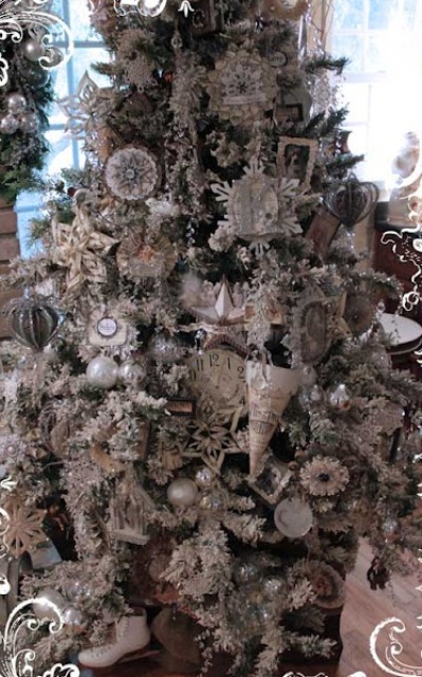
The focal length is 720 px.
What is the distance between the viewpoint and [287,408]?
1.53m

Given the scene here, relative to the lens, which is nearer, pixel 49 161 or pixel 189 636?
pixel 189 636

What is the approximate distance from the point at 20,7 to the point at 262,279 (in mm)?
968

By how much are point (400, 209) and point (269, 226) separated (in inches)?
75.6

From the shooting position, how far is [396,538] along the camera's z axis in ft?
5.15

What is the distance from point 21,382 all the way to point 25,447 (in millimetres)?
147

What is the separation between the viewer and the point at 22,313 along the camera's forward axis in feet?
4.95

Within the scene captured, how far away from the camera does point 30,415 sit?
1.61 meters

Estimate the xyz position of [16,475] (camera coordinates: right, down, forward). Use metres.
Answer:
(-0.43, 0.31, 1.59)

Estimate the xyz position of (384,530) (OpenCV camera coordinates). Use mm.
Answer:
(379, 419, 1562)

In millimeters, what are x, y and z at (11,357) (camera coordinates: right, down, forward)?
(-484, 45, 1734)

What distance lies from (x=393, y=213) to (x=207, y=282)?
196 centimetres

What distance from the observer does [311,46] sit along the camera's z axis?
268 centimetres

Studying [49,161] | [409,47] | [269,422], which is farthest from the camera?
[409,47]

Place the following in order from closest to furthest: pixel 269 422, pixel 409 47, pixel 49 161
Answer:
pixel 269 422 → pixel 49 161 → pixel 409 47

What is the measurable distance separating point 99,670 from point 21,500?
1.50 ft

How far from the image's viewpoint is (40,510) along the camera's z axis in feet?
5.43

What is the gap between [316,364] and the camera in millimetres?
1574

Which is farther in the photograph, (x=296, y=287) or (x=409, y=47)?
(x=409, y=47)

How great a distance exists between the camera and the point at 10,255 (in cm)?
251

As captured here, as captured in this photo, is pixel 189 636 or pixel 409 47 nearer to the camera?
pixel 189 636

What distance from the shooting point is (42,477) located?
1634 millimetres

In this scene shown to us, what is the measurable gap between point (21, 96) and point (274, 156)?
1.00m
